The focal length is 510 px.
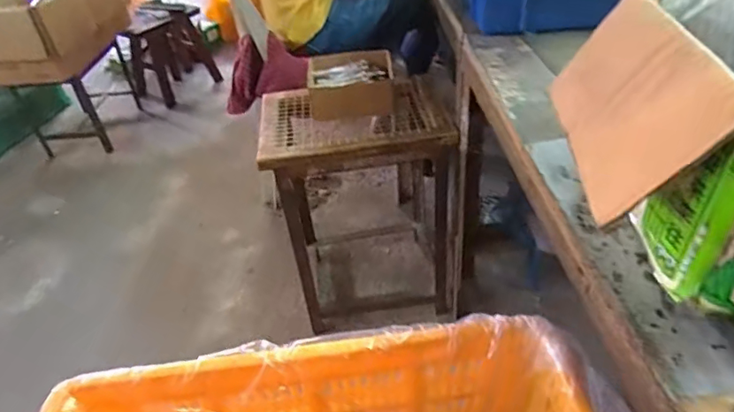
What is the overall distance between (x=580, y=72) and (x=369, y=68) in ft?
1.945

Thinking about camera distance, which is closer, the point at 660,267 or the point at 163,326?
the point at 660,267

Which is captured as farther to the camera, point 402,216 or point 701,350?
point 402,216

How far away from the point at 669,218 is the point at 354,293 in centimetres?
95.6

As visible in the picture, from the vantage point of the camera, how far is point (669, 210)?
0.343 metres

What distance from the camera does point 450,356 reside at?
0.514 metres

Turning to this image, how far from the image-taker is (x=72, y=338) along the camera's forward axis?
3.504ft

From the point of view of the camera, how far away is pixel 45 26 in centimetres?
144.7

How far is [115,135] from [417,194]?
123.6 cm

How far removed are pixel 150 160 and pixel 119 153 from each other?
0.203m

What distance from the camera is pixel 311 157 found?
848mm

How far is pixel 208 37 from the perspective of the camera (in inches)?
102.50

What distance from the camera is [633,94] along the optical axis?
1.150 feet

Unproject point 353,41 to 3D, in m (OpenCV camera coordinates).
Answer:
(-0.032, -0.387, 1.201)

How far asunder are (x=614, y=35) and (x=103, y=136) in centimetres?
181.4

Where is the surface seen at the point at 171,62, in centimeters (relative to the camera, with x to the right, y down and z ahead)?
(-86.8, -63.7, 225.9)

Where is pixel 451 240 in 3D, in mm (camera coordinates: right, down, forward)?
(168, 70, 1015)

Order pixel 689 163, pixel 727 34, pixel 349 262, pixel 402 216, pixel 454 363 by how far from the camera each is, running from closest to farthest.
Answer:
1. pixel 689 163
2. pixel 727 34
3. pixel 454 363
4. pixel 349 262
5. pixel 402 216

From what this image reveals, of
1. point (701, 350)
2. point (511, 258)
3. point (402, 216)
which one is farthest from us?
point (402, 216)

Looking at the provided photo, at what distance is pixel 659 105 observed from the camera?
323 mm

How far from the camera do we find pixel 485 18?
73.3 cm

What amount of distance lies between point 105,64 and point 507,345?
8.150 ft

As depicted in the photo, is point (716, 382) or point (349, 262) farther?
point (349, 262)
